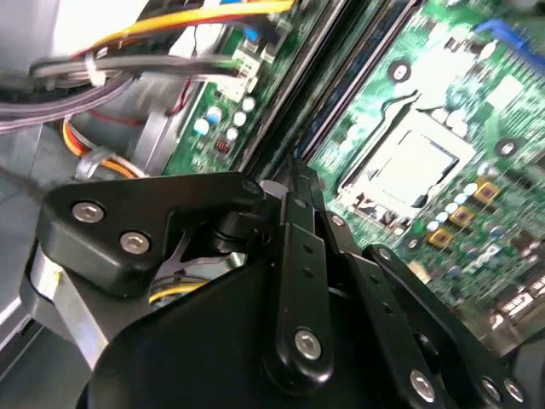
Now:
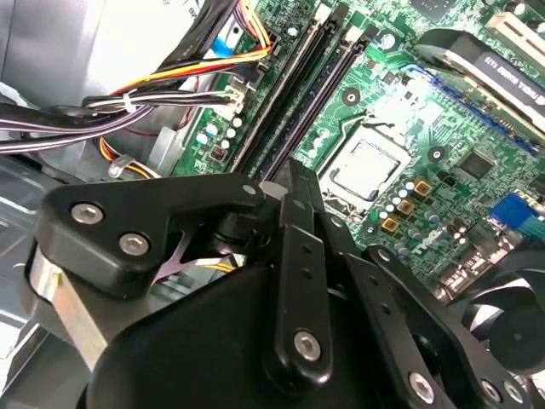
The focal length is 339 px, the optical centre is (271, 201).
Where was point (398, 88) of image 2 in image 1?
[463, 59]
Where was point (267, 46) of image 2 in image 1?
out of view
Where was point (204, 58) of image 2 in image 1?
[205, 4]
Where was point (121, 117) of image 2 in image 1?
[85, 92]
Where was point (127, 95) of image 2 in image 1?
[91, 59]
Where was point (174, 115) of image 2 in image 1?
[166, 96]
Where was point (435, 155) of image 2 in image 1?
[505, 149]
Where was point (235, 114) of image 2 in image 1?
[245, 94]
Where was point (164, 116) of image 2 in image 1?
[154, 97]
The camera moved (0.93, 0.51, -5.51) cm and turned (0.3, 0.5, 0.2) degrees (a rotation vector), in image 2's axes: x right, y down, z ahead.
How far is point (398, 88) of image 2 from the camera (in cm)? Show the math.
Same point in image 1: (463, 59)
Lens distortion: small
Without the rotation = (463, 59) rotated by (-0.3, -0.5, -0.2) degrees = (458, 61)
Shift in x = 458 − 398 = 60 px
Pixels from centre = 458 − 271 = 187 px
Depth = (focal length × move right − pixels from centre × move ahead) ÷ shift = (339 × 0.93 − 187 × (-5.51)) ÷ 60 = (315.27 − (-1030.37)) ÷ 60 = 1345.64 ÷ 60 = 22.4 cm
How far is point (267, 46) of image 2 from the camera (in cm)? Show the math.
Same point in image 1: out of view, so can't triangulate
Depth ≈ 18.4 cm
